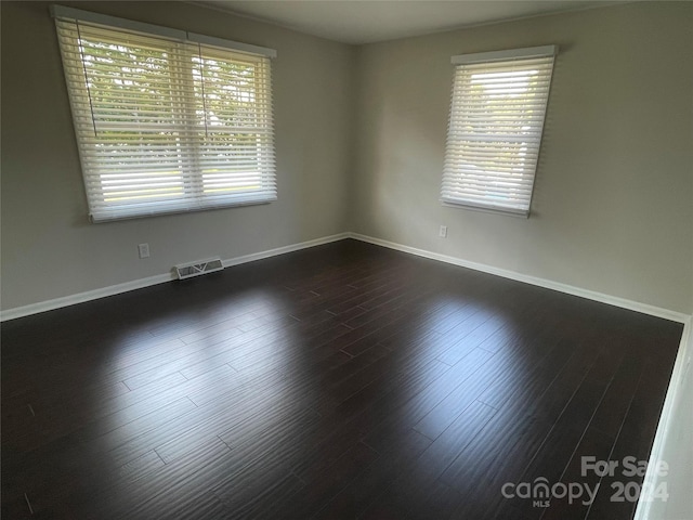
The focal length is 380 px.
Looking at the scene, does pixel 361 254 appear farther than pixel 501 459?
Yes

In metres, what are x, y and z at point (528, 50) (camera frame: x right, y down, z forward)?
(1.59, -1.83, 3.32)

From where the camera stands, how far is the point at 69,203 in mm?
2902

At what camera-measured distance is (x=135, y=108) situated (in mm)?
3031

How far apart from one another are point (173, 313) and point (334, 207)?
2620 mm

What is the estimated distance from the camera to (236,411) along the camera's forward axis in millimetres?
1938

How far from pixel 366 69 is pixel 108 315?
3.80 metres

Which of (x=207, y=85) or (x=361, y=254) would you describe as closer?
(x=207, y=85)

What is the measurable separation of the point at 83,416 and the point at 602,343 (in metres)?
3.21

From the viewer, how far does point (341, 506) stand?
146cm

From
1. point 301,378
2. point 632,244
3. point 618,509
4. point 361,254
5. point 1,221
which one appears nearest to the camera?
point 618,509

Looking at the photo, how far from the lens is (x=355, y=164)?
5.01 meters

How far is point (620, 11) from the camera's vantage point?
2918mm

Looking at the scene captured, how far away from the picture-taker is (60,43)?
104 inches

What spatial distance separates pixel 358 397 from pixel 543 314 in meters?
1.90

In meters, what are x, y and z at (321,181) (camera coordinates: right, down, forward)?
(-0.32, -0.98, 4.73)

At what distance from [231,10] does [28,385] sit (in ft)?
10.6

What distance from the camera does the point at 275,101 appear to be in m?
3.99

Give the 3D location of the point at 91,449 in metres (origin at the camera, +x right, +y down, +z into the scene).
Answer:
(-1.13, 0.84, 1.68)

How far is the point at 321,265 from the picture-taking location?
13.6 feet

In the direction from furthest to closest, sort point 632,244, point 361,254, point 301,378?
point 361,254 > point 632,244 > point 301,378

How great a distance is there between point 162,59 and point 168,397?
8.73ft

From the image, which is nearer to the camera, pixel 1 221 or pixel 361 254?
pixel 1 221
